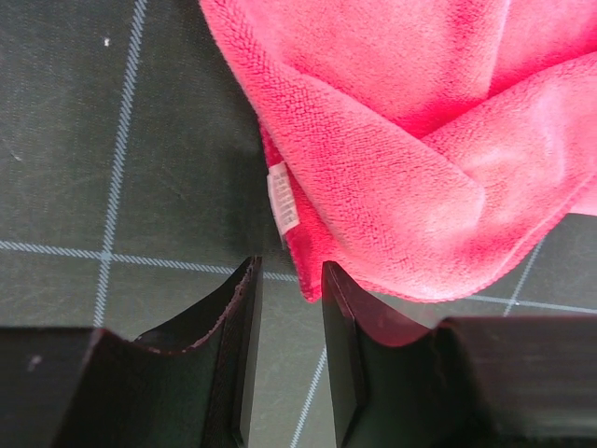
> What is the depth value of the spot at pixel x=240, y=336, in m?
Roughly 0.094m from the viewpoint.
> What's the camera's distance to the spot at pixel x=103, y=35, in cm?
Estimated at 11.5cm.
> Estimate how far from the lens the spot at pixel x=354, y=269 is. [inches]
Around 5.9in.
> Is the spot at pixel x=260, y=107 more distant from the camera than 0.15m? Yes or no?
No.
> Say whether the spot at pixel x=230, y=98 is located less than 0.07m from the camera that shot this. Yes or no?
No.
